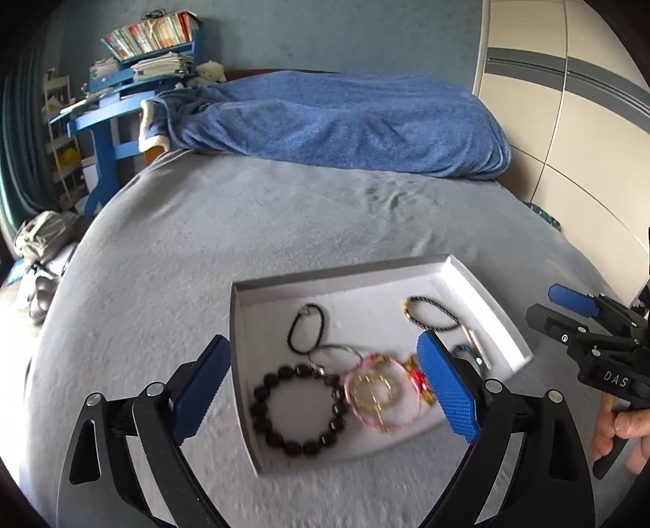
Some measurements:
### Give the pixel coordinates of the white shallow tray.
507,320

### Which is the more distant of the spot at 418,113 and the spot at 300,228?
the spot at 418,113

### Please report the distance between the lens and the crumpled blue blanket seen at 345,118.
0.70 m

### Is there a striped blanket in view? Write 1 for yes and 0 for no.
0

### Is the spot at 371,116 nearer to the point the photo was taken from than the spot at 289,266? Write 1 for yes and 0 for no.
0

